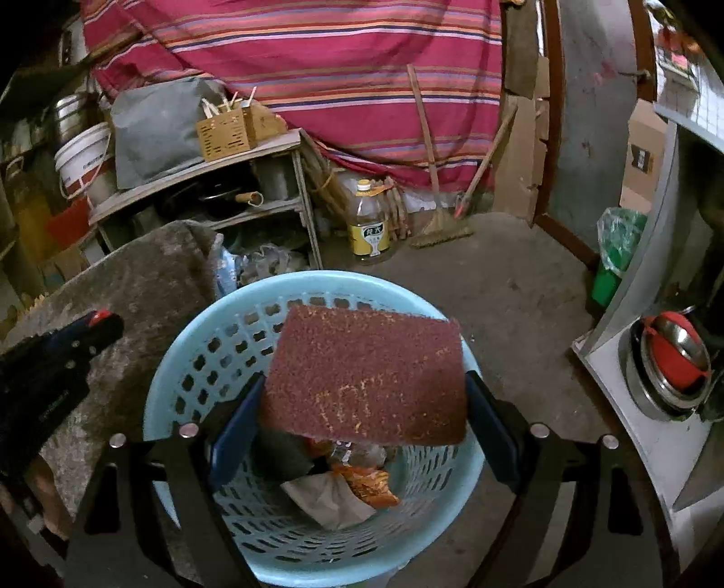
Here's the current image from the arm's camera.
Relative to the camera, the basket at (x=199, y=330) sits at a depth of 218 millimeters.
Relative to the camera, the spot at pixel (x=366, y=241) sits at a depth of 1058 millimeters.
Relative to the camera, the spot at pixel (x=199, y=196) sits at a depth of 730 millimeters.
Relative to the camera, the spot at pixel (x=515, y=226) sits at a depth of 1299 millimeters.
Relative to the camera, the spot at pixel (x=199, y=239) sits at a depth of 443 millimeters.
Relative to the camera, the spot at pixel (x=476, y=198) sits at a depth of 1333 millimeters.
The camera is separated from the spot at pixel (x=592, y=403) by 578 millimeters.
The spot at pixel (x=199, y=239) lies at a distance from the basket at (x=199, y=330) of about 305 millimeters.
